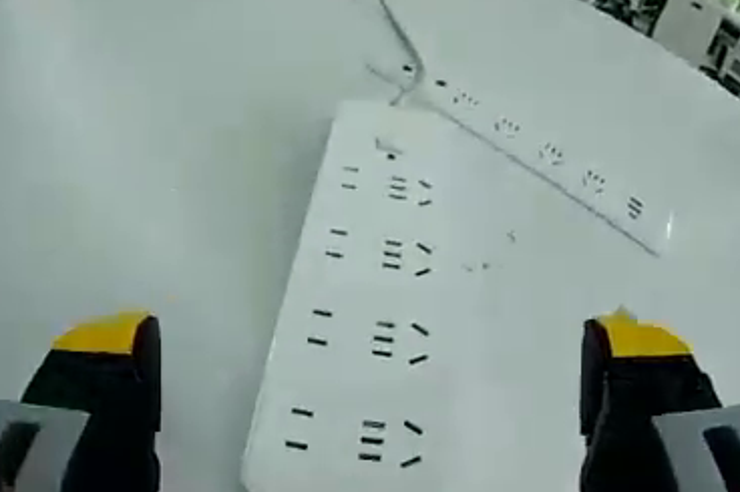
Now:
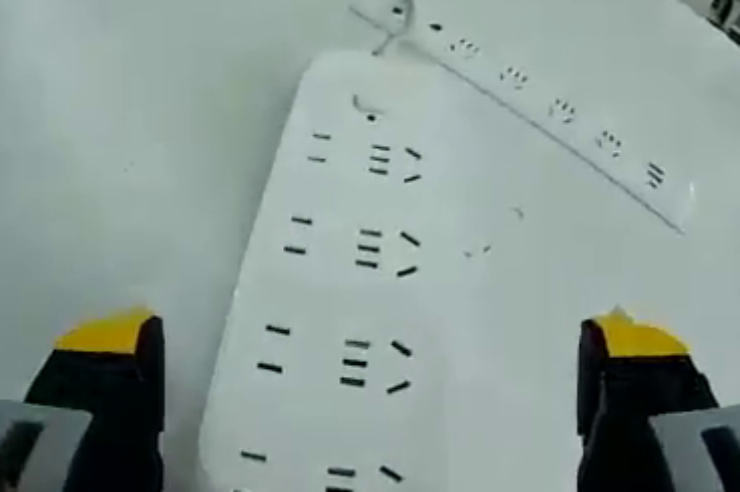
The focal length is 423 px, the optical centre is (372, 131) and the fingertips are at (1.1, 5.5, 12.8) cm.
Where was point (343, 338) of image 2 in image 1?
[374, 320]
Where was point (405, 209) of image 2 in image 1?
[420, 226]
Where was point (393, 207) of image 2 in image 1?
[410, 224]
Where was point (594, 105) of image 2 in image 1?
[580, 149]
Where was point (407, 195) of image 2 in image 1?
[421, 215]
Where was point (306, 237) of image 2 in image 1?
[342, 245]
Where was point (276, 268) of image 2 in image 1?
[319, 266]
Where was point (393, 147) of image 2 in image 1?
[409, 179]
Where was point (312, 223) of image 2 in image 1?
[347, 234]
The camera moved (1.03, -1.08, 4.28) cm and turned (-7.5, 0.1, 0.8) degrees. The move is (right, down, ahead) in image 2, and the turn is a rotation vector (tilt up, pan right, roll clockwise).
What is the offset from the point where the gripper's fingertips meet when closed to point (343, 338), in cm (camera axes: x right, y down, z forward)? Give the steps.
Match in image 1: (374, 320)
Lens distortion: large, but it mostly cancels out here
Without the rotation = (374, 320) rotated by (7.5, -0.1, -0.8) degrees = (375, 257)
Disparity in y = 257 − 338 = -81 px
Pixels from centre = 257 − 131 = 126 px
Depth = (focal length × move down − pixels from centre × move ahead) ÷ disparity = (423 × (-1.08) − 126 × 4.28) ÷ (-81) = (-456.84 − 539.28) ÷ (-81) = -996.12 ÷ (-81) = 12.3 cm
Right of the camera ≈ -0.9 cm
Down from the camera ≈ 6.6 cm
Offset = (right, down, depth) − fingertips = (-0.9, 6.6, 12.3) − (1.1, 5.5, 12.8) = (-2.0, 1.1, -0.5) cm
Would the fingertips close on that exact spot? maybe
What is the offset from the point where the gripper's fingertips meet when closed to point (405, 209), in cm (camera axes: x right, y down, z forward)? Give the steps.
Match in image 1: (420, 226)
Lens distortion: small
Without the rotation = (420, 226) rotated by (7.5, -0.1, -0.8) degrees = (419, 169)
Disparity in y = 169 − 209 = -40 px
Pixels from centre = 169 − 131 = 38 px
Depth = (focal length × move down − pixels from centre × move ahead) ÷ disparity = (423 × (-1.08) − 38 × 4.28) ÷ (-40) = (-456.84 − 162.64) ÷ (-40) = -619.48 ÷ (-40) = 15.5 cm
Right of the camera = (x − centre x) × depth ÷ focal length = (405 − 372) × 15.5 ÷ 423 = 1.2 cm
Down from the camera = (y − centre y) × depth ÷ focal length = (209 − 131) × 15.5 ÷ 423 = 2.9 cm
Offset = (right, down, depth) − fingertips = (1.2, 2.9, 15.5) − (1.1, 5.5, 12.8) = (0.1, -2.6, 2.7) cm
Would the fingertips close on that exact spot? no
